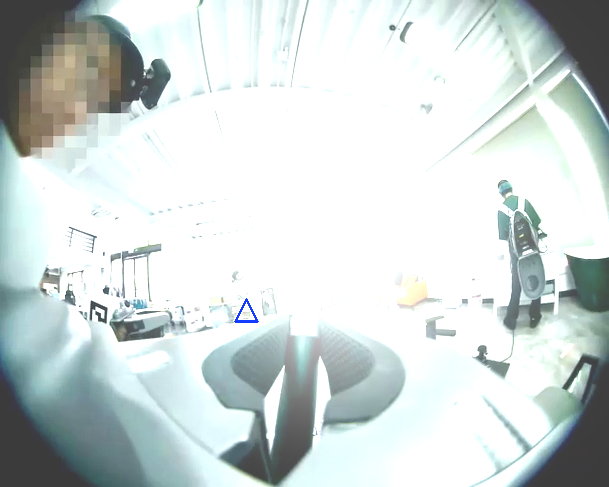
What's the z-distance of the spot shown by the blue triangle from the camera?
421 cm
